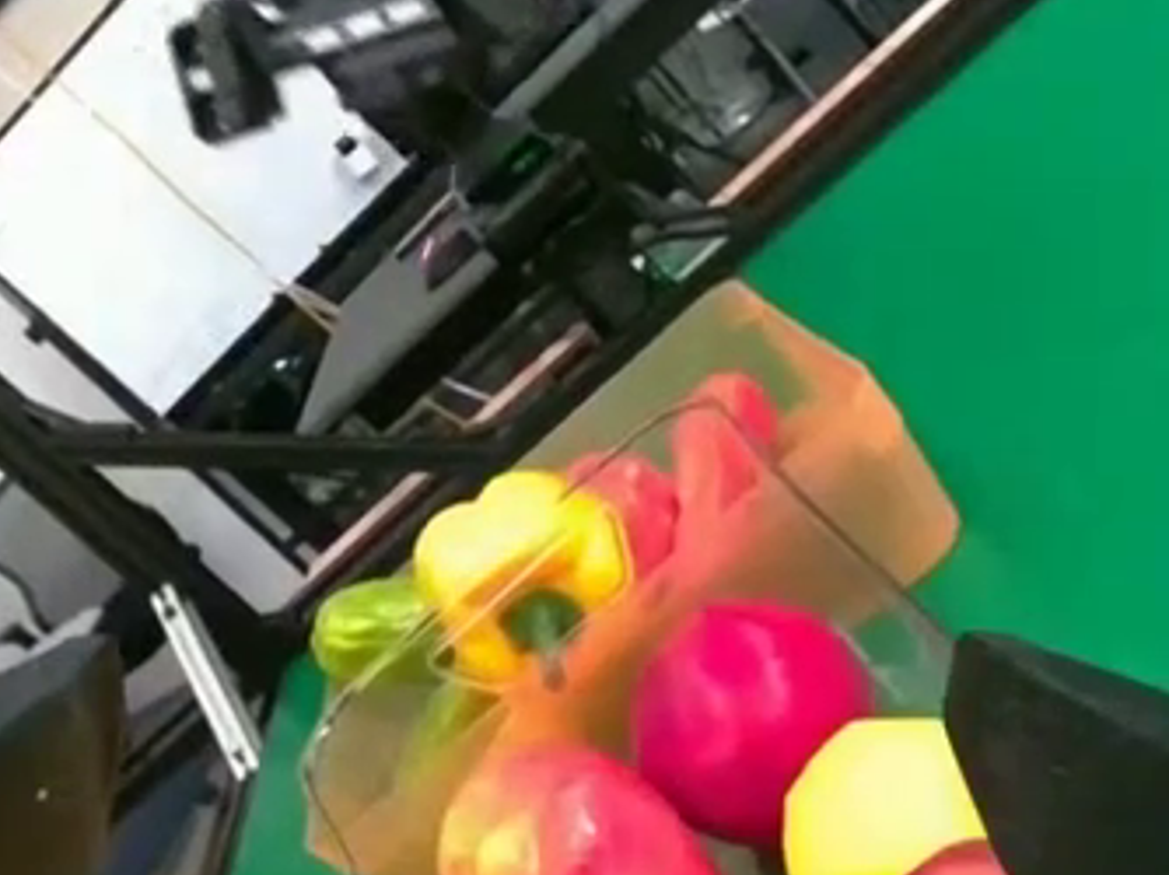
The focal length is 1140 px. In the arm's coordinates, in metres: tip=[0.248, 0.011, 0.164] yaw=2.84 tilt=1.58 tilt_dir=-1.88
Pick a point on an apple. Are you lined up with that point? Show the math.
Apple: at (572, 859)
Going straight down, the gripper lands: below the image
Error right in the image ≈ -0.076 m
Error up in the image ≈ 0.145 m
Image right, in the arm's axes = (cos(yaw), sin(yaw)) = (cos(2.84), sin(2.84)) = (-0.955, 0.297)
Image up, in the arm's axes = (-sin(yaw), cos(yaw)) = (-0.297, -0.955)
Move = error right × image right + error up × image up = -0.076 × (-0.955, 0.297) + 0.145 × (-0.297, -0.955) = (0.030, -0.161) m
Goal = tip + move = (0.248, 0.011) + (0.030, -0.161) = (0.278, -0.150) m
Distance to move = √(0.030² + (-0.161)²) = 0.164 m
Lined up (within 0.02 m)? 0.164 ≥ 0.02, so no
